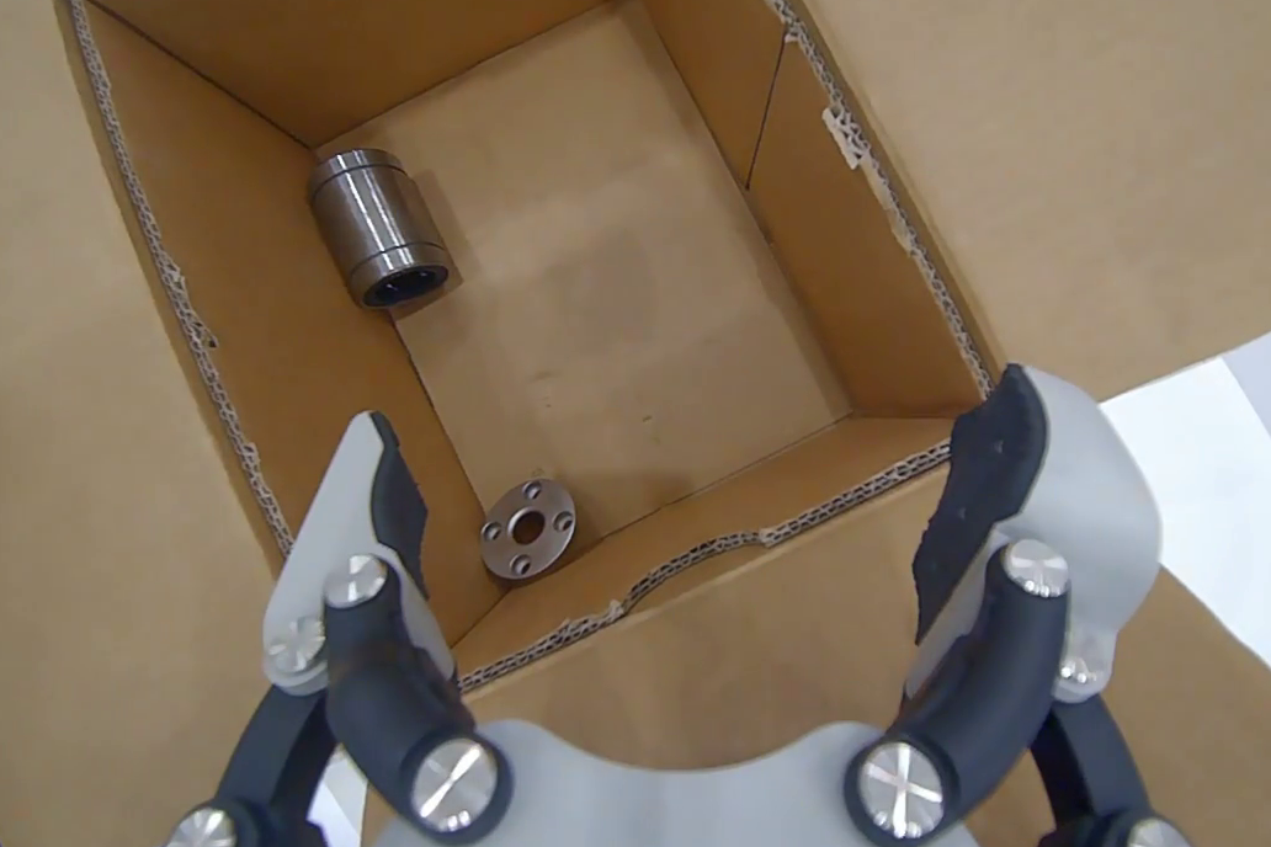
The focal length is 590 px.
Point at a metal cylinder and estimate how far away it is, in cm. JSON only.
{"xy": [368, 208], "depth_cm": 30.0}
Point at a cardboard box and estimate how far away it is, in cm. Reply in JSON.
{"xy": [790, 100], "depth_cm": 21.9}
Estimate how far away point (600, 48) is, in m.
0.345
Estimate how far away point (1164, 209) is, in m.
0.156
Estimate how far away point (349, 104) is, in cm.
32.7
